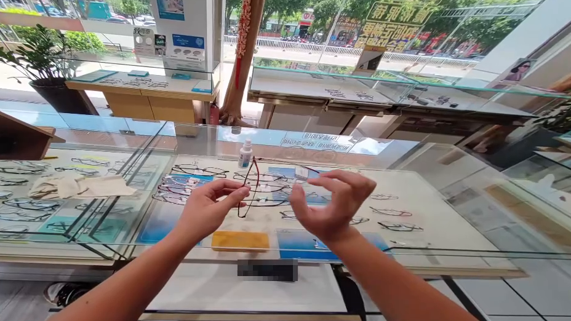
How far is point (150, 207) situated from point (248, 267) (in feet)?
1.25

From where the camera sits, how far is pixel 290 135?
305.5 centimetres

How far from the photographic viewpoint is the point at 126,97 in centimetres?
151.6

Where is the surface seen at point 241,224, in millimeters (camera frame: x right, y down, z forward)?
(-138, 267, 574)

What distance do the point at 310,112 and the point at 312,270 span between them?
2.01m

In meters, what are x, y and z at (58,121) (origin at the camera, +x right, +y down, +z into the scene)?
(-3.955, -0.944, 2.589)

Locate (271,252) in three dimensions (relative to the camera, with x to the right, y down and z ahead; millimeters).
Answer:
(-41, 337, 522)

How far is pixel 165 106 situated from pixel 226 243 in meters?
1.80

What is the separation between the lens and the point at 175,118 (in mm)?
1821

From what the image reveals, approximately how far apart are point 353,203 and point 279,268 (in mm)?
445

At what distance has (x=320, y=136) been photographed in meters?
3.46

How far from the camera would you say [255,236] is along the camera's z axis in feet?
1.76

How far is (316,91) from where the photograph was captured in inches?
84.90

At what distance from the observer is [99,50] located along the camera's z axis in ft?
20.03

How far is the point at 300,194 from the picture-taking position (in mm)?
276

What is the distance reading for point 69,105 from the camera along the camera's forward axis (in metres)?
1.57
